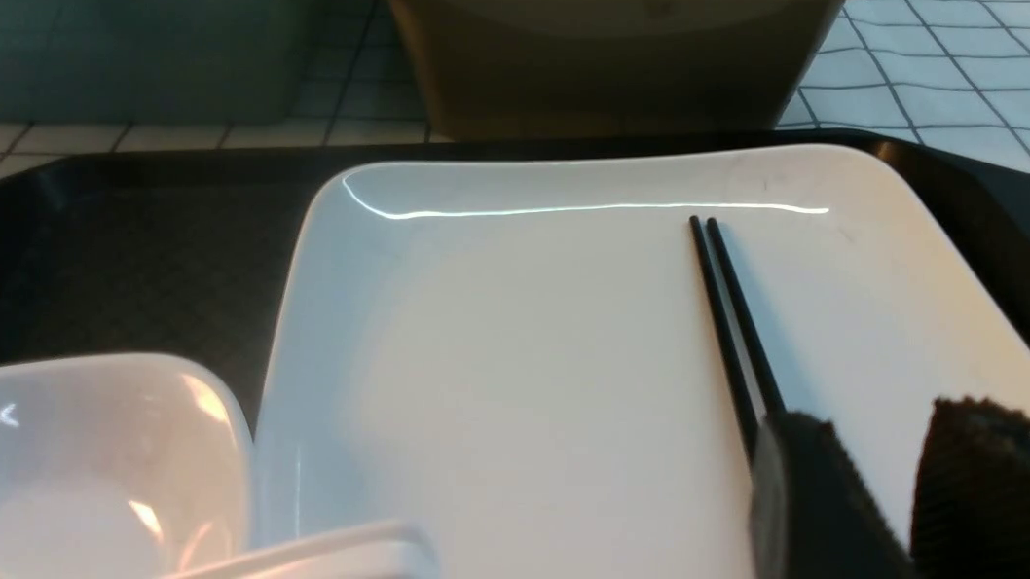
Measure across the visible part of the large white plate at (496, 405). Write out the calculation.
Real size ≈ 26.0 cm
Opposite edges: (266, 382), (1028, 350)
Size in pixels = √((1028 − 266)² + (382 − 350)²) = 763 px
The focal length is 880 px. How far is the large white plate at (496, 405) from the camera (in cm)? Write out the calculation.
Distance = focal length × real size ÷ size in pixels = 880 × 26.0 ÷ 763 = 30.0 cm
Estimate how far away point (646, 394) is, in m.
0.302
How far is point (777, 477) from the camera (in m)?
0.096
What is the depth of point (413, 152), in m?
0.402
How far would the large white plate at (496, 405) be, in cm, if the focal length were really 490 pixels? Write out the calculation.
Distance = focal length × real size ÷ size in pixels = 490 × 26.0 ÷ 763 = 16.7 cm
